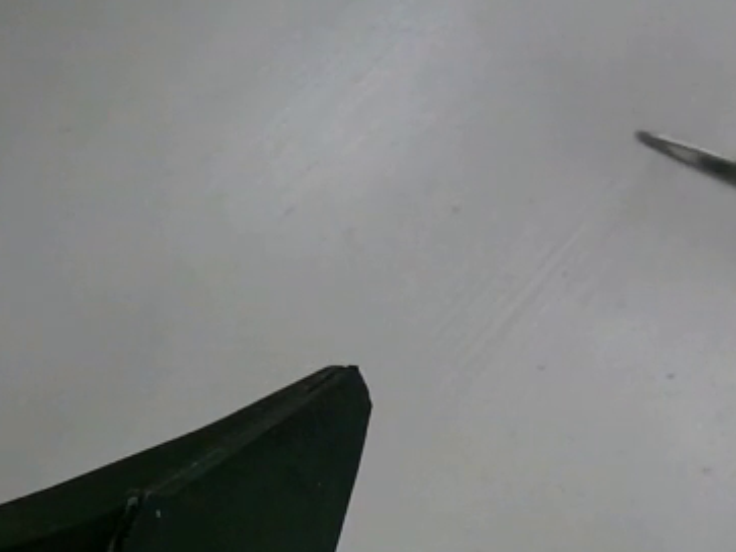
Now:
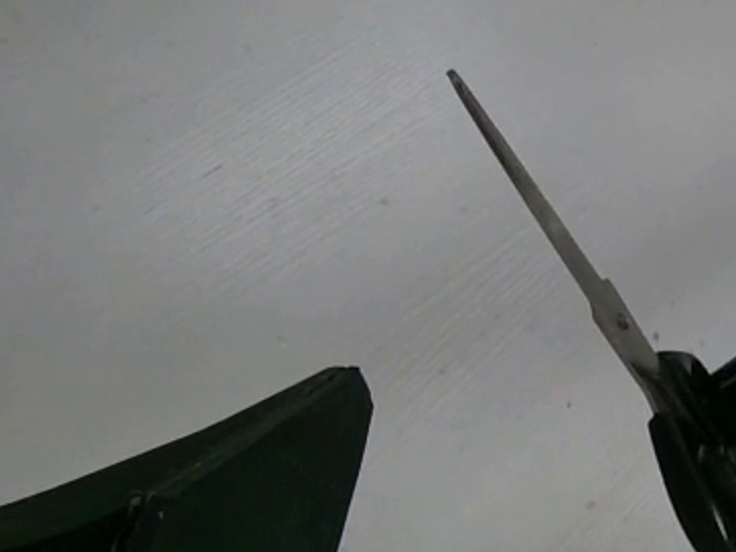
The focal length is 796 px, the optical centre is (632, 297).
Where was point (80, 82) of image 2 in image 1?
[143, 157]
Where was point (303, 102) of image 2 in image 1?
[354, 128]
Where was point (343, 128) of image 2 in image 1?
[398, 146]
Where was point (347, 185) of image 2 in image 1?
[413, 203]
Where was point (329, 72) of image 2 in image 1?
[372, 90]
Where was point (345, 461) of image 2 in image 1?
on the gripper
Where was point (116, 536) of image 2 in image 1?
on the gripper
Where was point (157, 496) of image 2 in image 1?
on the gripper
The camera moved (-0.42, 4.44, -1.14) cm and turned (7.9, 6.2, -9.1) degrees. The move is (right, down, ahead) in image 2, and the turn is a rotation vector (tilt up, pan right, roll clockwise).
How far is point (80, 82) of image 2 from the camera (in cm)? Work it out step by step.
Match in image 1: (143, 157)
Lens distortion: too large to triangulate
Depth by eye ≈ 35.9 cm
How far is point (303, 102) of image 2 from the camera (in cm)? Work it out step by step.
Match in image 1: (354, 128)
Lens distortion: small
With the camera's turn undone = (354, 128) rotated by (-7.9, -6.2, 9.1) degrees = (284, 186)
Parallax in y = 186 - 102 = 84 px
Pixels from centre = 186 - 297 = -111 px
Depth = (focal length · move down - pixels from centre · move ahead) / parallax = (796 · 4.44 - (-111) · (-1.14)) / 84 = (3534.24 - 126.54) / 84 = 3407.7 / 84 = 40.6 cm
